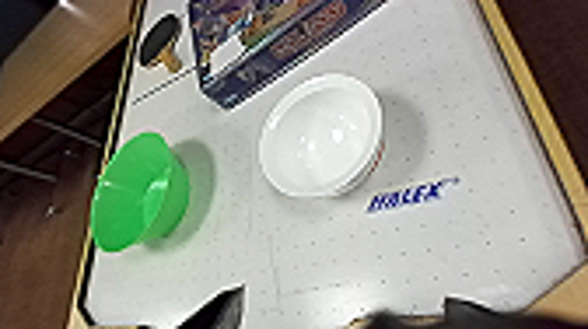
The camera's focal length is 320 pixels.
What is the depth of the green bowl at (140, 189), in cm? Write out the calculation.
Physical size ~ 18.7 cm
Endpoints: (140, 134), (140, 239)
Apparent size = 239 - 134 = 105 px
Distance = focal length * physical size / apparent size = 320 * 18.7 / 105 = 57.0 cm
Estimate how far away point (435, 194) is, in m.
0.321
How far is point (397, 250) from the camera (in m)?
0.323
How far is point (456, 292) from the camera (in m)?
0.283
